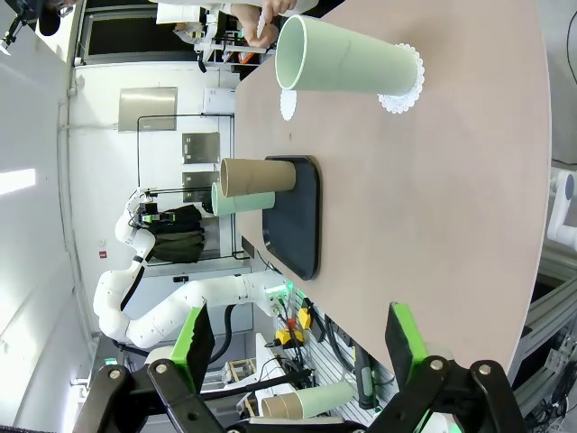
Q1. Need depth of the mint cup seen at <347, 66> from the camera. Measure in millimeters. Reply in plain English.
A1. The depth of the mint cup seen at <347, 66> is 311 mm.

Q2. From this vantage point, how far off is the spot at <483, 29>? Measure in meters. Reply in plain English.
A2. Relative to the camera, the spot at <483, 29> sits at a depth of 0.248 m.

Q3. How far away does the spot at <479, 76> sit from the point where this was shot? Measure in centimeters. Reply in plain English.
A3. The spot at <479, 76> appears at a camera distance of 26.9 cm.

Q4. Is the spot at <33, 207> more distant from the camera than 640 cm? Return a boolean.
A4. false

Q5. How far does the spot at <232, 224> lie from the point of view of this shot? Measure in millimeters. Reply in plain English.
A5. The camera sees the spot at <232, 224> at a depth of 4708 mm.

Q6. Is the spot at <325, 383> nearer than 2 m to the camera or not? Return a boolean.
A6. true

